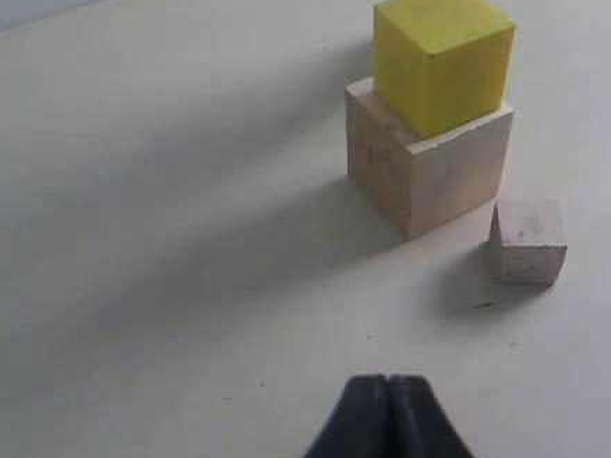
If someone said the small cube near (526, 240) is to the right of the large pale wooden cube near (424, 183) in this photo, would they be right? Yes.
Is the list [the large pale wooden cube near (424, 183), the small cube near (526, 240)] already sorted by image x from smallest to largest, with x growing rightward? Yes.
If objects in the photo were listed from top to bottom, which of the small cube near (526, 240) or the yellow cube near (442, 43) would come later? The small cube.
